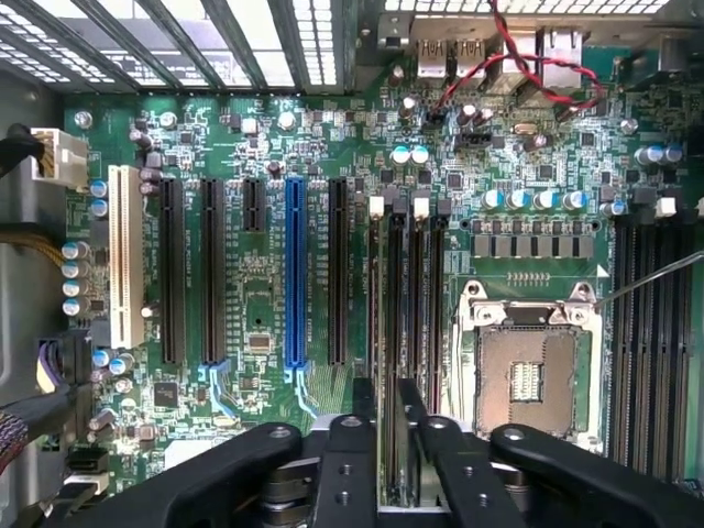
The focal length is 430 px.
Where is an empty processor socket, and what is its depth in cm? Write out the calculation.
Location: (527, 375)
Opposite edges: (478, 380), (572, 381)
Size in the image = sqrt((572 - 478)**2 + (381 - 380)**2) = 94 px
Real size ~ 4.8 cm
Depth = focal length * real size / size in the image = 430 * 4.8 / 94 = 22.0 cm
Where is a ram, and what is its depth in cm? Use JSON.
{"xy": [382, 352], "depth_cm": 21.7}
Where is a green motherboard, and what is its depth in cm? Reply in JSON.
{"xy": [254, 319], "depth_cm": 21.8}
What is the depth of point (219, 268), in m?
0.214
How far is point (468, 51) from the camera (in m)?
0.198
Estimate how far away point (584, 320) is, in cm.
21.4
